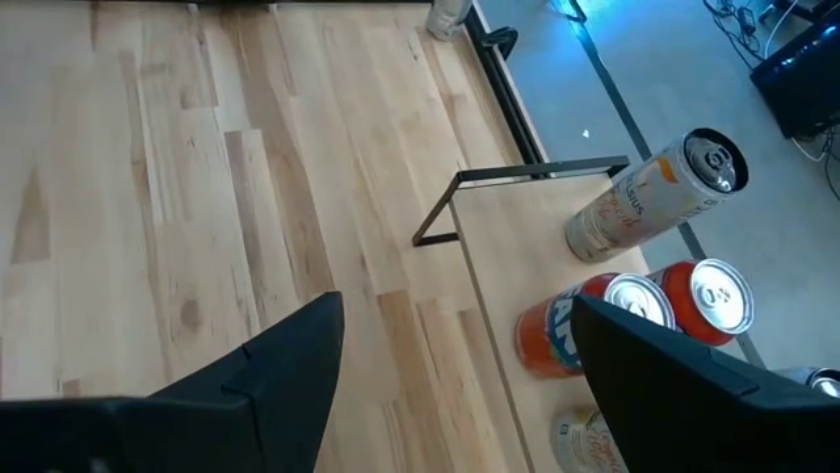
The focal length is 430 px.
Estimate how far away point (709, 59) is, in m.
2.439
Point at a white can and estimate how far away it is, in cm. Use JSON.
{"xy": [584, 446], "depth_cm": 30.9}
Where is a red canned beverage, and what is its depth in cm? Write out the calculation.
Location: (704, 287)
Opposite edges: (686, 261), (731, 336)
Size in the image = sqrt((731 - 686)^2 + (336 - 261)^2) = 87 px
Real size: about 5.9 cm
Depth = focal length * real size / size in the image = 430 * 5.9 / 87 = 29.2 cm
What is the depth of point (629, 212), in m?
0.353
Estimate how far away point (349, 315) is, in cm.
49.2
